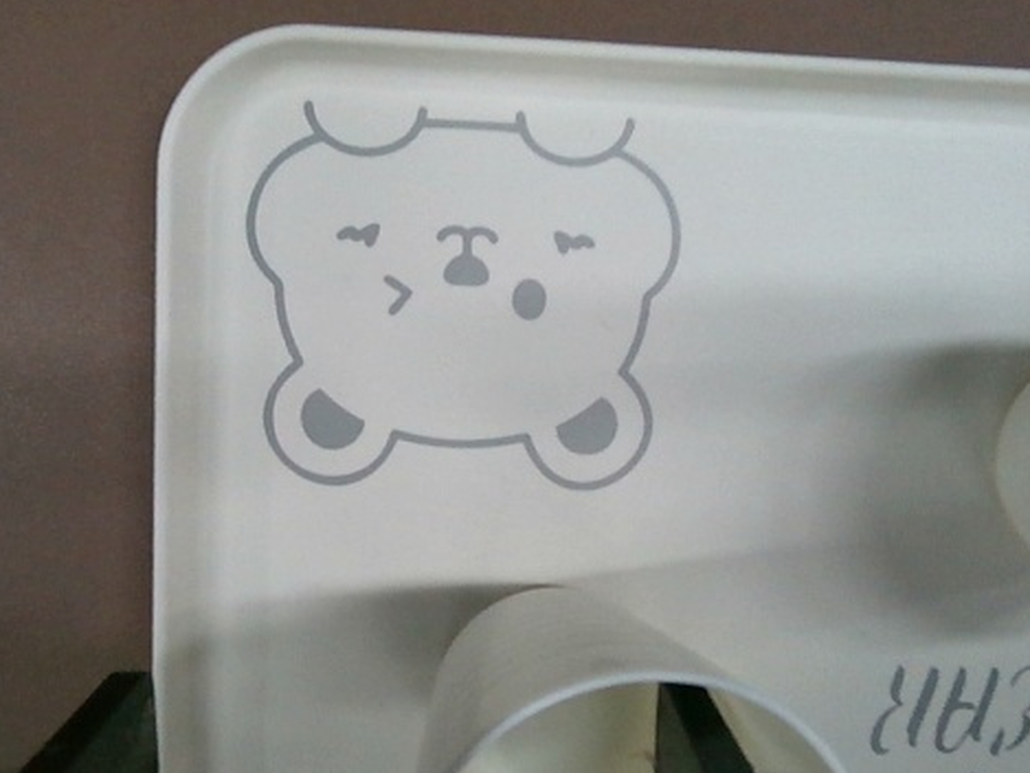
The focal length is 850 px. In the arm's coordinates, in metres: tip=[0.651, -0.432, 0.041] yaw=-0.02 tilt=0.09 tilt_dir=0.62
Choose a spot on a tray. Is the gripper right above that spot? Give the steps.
Tray: pixel (668, 334)
Going straight down, the gripper lands at: (405, 722)
Gap right in the picture ≈ 0.067 m
Gap up in the picture ≈ 0.075 m
Picture right, in the arm's axes = (cos(yaw), sin(yaw)) = (cos(-0.02), sin(-0.02)) = (1.000, -0.020)
Picture up, in the arm's axes = (-sin(yaw), cos(yaw)) = (0.020, 1.000)
Move = gap right × picture right + gap up × picture up = 0.067 × (1.000, -0.020) + 0.075 × (0.020, 1.000) = (0.069, 0.074) m
Target = tip + move = (0.651, -0.432) + (0.069, 0.074) = (0.720, -0.358) m
Length of the move = √(0.069² + 0.074²) = 0.101 m
Lined up (within 0.02 m)? 0.101 ≥ 0.02, so no
